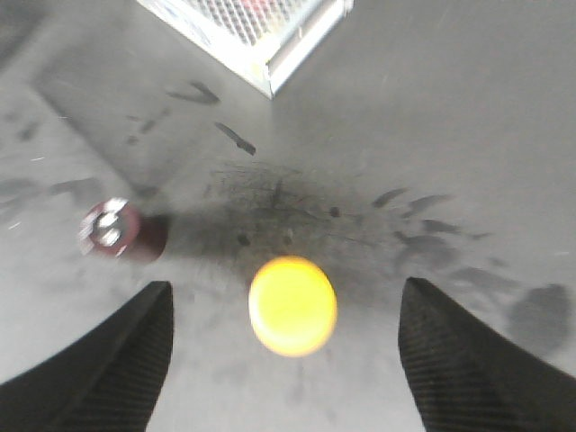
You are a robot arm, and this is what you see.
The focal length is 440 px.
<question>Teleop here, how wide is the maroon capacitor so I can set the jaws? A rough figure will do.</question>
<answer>~3 centimetres.</answer>
